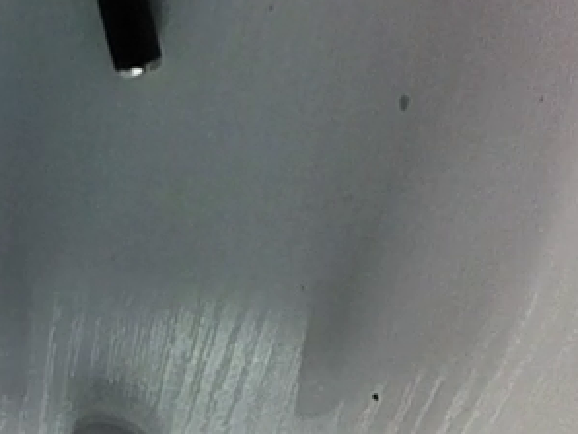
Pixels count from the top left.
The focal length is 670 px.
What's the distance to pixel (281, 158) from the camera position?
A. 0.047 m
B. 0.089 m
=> B.
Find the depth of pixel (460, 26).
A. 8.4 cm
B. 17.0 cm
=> A.
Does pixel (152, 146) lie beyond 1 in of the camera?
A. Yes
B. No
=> A.
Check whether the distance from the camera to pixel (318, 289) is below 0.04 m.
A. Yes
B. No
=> B.
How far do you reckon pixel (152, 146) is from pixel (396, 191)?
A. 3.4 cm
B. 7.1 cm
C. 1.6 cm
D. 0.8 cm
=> A.
